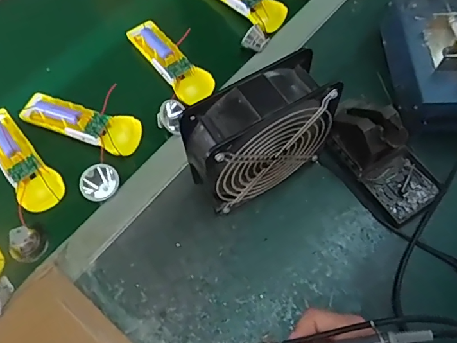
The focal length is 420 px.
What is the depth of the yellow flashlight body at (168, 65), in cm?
59.6
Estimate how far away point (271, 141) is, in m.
0.417
